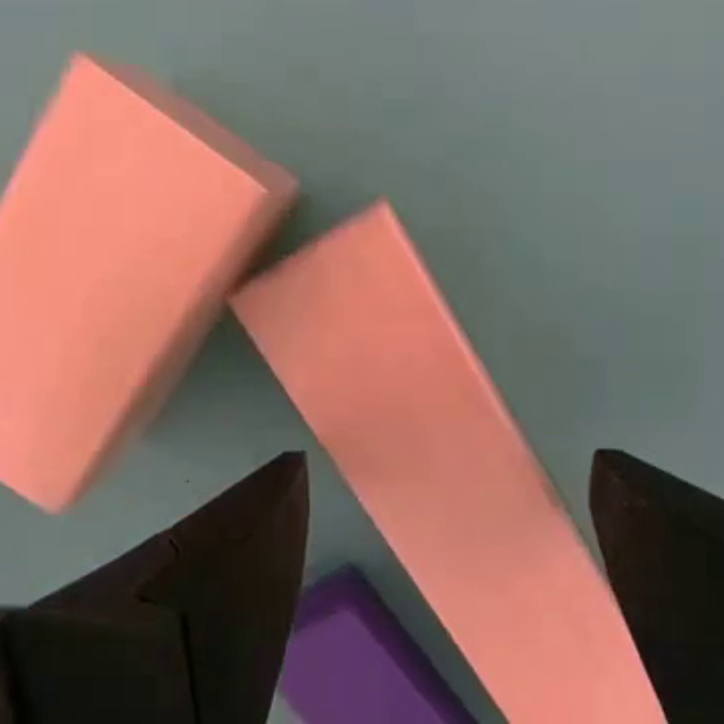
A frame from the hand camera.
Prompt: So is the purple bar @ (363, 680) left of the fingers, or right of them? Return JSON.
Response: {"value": "left"}

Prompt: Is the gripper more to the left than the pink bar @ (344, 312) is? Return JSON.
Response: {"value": false}

